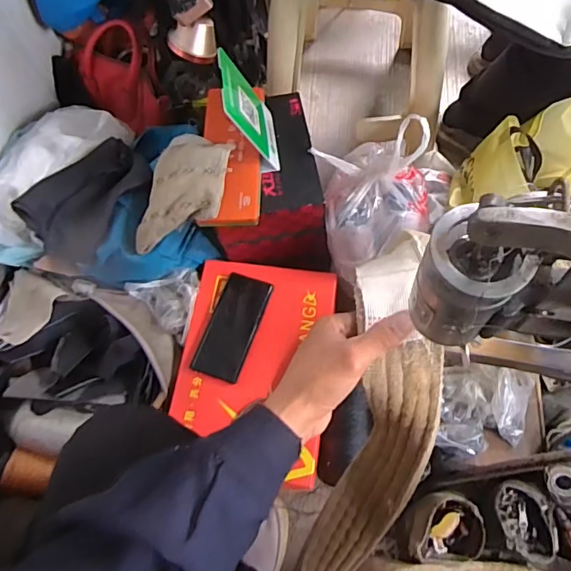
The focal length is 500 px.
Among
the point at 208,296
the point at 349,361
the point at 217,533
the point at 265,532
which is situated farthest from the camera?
the point at 208,296

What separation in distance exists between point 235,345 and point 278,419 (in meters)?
0.359

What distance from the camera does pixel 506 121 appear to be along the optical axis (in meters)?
0.703

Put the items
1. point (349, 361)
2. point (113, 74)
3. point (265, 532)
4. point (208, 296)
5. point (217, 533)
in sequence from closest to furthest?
point (217, 533)
point (349, 361)
point (265, 532)
point (208, 296)
point (113, 74)

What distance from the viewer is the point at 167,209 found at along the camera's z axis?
684mm

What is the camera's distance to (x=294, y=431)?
1.286 ft

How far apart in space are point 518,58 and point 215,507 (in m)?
0.678

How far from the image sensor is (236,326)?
2.471 feet

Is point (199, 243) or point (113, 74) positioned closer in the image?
point (199, 243)

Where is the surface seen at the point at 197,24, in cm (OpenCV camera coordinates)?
(-13.4, -39.9, 74.7)

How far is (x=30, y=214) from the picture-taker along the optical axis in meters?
0.725

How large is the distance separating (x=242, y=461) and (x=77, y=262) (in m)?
0.496

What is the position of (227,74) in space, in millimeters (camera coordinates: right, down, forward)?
(-74, -274, 635)

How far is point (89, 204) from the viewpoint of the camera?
2.468ft

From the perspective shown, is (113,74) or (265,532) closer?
(265,532)

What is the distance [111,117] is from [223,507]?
665mm

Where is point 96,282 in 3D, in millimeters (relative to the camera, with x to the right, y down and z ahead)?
(-280, -6, 768)

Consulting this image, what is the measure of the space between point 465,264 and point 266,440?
0.655 feet

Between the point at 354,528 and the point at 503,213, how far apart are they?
1.467 feet

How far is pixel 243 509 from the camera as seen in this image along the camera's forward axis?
1.211ft

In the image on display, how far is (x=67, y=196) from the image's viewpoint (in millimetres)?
753

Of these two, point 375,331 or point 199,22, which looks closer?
point 375,331

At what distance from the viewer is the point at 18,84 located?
2.717 ft
